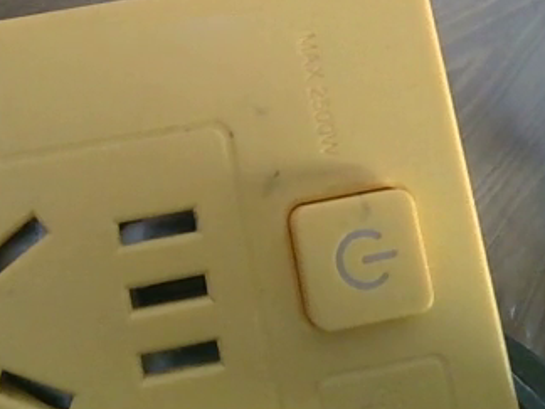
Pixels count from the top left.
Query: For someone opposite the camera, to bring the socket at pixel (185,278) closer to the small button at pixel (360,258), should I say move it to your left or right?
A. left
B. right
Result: A
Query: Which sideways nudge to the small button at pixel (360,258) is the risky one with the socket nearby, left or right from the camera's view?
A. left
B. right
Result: A
